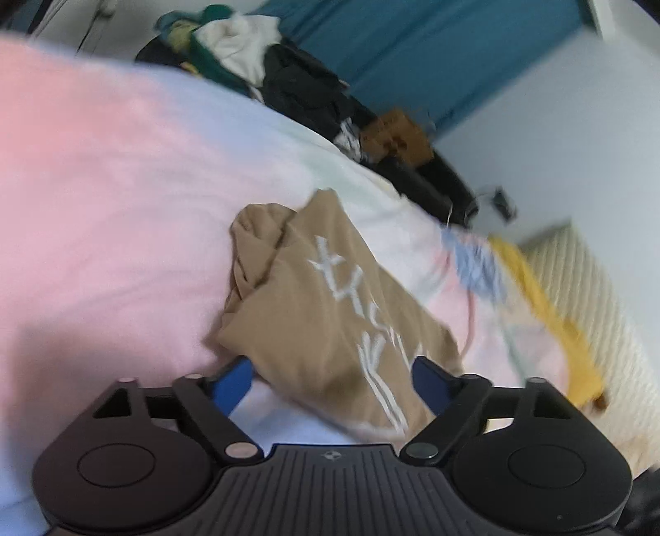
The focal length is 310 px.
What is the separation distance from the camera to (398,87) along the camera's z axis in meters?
1.39

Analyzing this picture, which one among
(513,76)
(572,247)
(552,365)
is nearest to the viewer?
(552,365)

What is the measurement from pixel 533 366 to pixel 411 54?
1.52 m

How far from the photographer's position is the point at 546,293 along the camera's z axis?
3.582ft

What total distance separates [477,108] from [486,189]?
1.933 feet

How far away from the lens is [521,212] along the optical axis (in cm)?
127.5

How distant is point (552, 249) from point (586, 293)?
10.24 inches

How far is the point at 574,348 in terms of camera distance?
826mm

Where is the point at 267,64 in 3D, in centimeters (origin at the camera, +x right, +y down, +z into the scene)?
(-20.8, -70.4, 76.5)

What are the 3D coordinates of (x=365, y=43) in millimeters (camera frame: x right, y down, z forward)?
(158, -1184, 1137)

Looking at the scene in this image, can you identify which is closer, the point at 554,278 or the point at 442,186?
the point at 554,278

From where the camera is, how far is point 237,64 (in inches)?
27.98

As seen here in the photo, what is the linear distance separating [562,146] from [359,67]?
1122 millimetres

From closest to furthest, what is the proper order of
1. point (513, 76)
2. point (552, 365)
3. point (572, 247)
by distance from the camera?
point (552, 365), point (572, 247), point (513, 76)

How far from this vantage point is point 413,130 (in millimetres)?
1381

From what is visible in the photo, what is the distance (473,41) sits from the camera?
1136mm

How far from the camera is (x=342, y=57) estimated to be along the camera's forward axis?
1.19 meters

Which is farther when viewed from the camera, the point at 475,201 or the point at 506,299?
the point at 475,201

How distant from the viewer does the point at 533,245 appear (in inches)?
47.40

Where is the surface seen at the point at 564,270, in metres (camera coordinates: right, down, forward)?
(1.008, -0.070, 1.057)

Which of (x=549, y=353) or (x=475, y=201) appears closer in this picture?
(x=549, y=353)

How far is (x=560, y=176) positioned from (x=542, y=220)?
0.27 metres

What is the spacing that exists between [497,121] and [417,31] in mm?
694
